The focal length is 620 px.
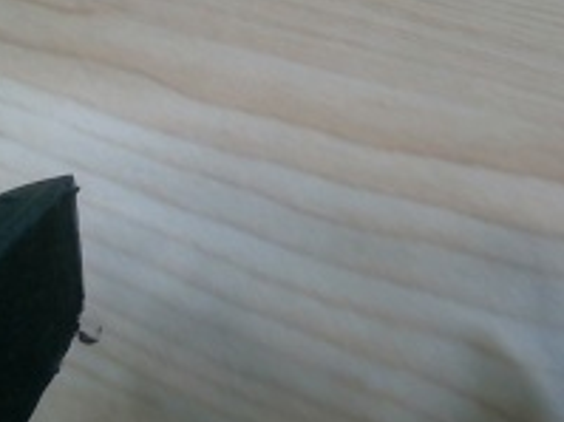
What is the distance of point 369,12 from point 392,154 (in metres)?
0.05

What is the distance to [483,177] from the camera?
5.26 inches

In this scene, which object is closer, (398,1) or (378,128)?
(378,128)

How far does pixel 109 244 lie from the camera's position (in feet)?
0.41

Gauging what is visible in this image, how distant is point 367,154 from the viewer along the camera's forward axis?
137 millimetres

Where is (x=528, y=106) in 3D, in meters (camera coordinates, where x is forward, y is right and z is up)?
(0.144, 0.058, 0.025)

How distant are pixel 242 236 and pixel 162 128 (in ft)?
0.11

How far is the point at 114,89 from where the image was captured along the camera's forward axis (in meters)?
0.15

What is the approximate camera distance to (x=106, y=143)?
138mm

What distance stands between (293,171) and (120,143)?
0.04 meters

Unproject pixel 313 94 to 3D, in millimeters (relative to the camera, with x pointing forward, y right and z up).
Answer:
(146, 7, 28)

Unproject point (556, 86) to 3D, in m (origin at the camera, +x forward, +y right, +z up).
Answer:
(0.147, 0.066, 0.030)

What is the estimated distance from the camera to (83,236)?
0.13 meters

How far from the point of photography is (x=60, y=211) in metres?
0.08

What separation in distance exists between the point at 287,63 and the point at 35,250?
0.301 ft

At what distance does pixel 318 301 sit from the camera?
0.391 feet

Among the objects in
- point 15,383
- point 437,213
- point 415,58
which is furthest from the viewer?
point 415,58

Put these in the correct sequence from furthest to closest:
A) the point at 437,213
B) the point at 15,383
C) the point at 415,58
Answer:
the point at 415,58
the point at 437,213
the point at 15,383

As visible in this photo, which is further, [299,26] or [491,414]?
[299,26]

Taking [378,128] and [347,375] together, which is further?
[378,128]

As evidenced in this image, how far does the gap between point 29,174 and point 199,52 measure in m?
0.05

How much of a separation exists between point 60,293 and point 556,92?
12.1 cm

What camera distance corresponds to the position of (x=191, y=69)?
0.491ft
